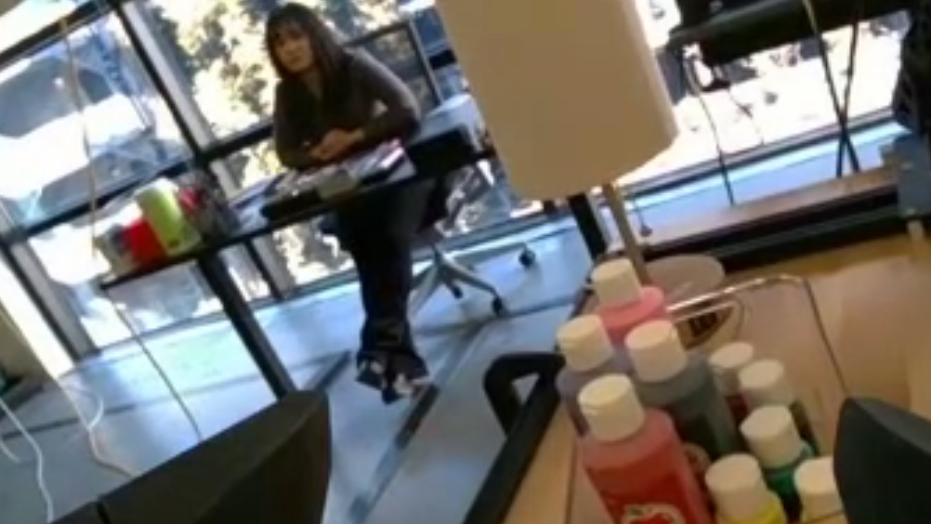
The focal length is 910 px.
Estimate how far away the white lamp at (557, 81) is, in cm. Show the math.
Actual size: about 14.7 cm
Endpoints: (479, 111), (649, 47)
Apparent size = sqrt((649 - 479)^2 + (111 - 47)^2) = 182 px
Distance from the camera = focal length * actual size / apparent size = 910 * 14.7 / 182 = 73.5 cm
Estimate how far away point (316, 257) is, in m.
4.19
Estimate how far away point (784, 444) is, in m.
0.46
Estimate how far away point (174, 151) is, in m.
4.21
